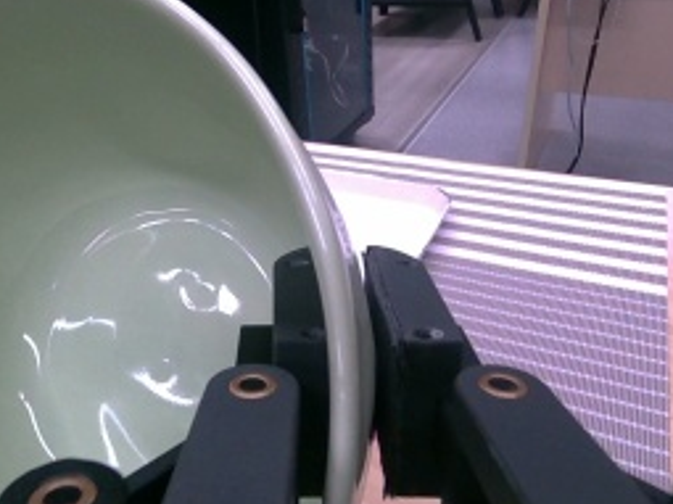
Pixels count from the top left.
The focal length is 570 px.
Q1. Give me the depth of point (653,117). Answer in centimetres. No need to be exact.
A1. About 220 centimetres from the camera.

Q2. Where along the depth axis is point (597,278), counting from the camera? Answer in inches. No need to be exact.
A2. It's 15 inches away.

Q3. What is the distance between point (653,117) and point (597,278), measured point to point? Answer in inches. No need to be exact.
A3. Around 84 inches.

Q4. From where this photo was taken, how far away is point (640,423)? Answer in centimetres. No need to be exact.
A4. It's 29 centimetres away.

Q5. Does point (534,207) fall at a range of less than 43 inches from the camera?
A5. yes

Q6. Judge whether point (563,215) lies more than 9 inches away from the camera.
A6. yes

